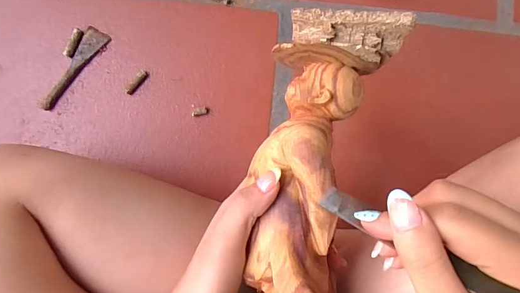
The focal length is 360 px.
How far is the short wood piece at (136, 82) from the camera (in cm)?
39.2
